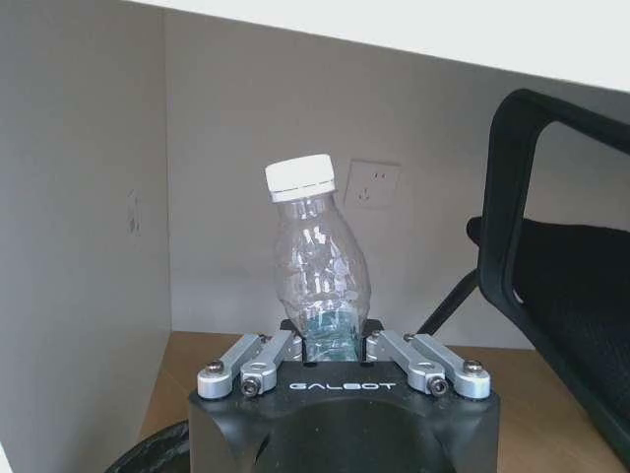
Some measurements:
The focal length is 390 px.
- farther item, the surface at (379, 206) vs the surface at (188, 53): surface at (379, 206)
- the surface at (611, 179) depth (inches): 29.6
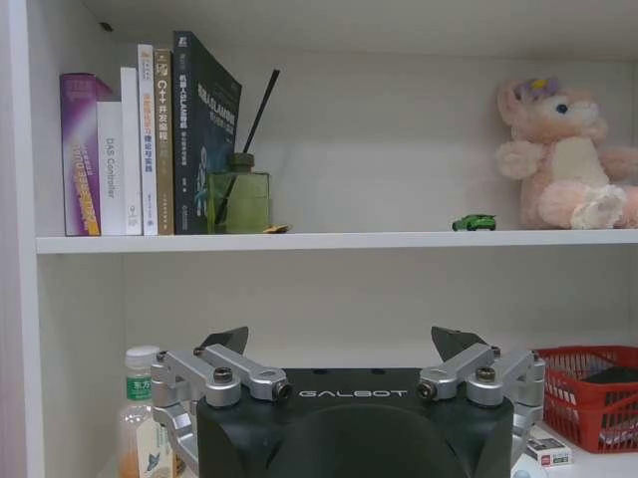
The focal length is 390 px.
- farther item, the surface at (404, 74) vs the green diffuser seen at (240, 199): surface at (404, 74)
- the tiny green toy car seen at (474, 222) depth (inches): 22.0
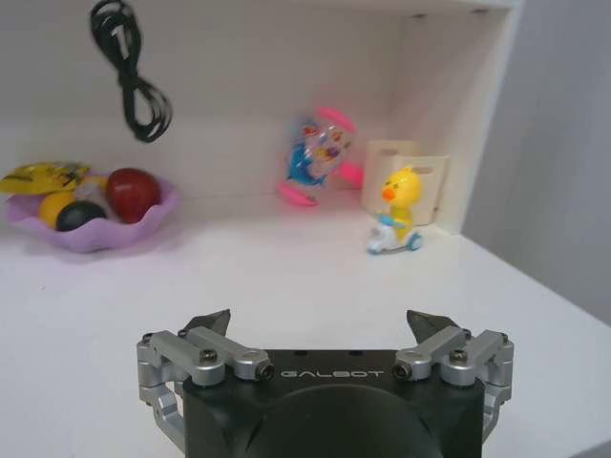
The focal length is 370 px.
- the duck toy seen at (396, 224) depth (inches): 19.9
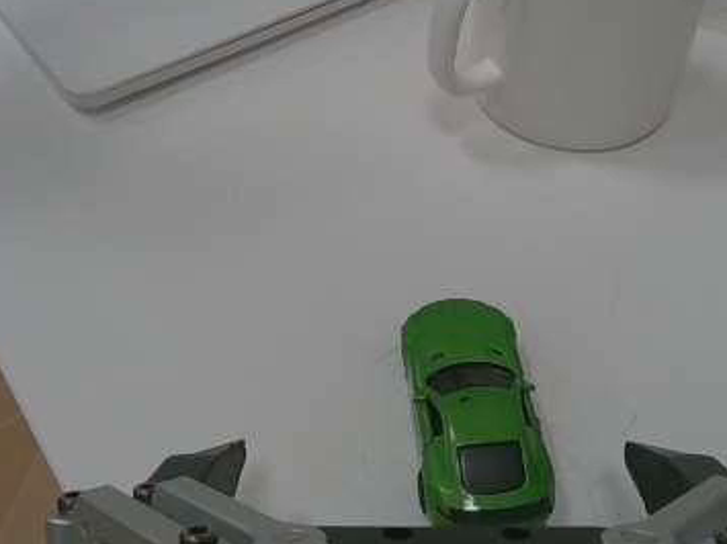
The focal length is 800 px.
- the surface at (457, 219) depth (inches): 12.3
